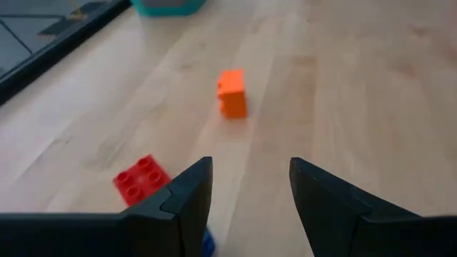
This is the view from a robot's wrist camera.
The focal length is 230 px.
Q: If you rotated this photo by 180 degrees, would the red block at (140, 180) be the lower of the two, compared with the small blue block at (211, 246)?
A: Yes
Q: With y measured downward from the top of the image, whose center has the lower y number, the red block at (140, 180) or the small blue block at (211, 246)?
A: The red block
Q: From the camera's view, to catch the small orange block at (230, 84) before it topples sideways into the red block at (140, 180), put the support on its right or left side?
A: Left
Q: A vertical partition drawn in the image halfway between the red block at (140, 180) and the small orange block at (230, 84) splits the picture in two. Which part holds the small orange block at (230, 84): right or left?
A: Right
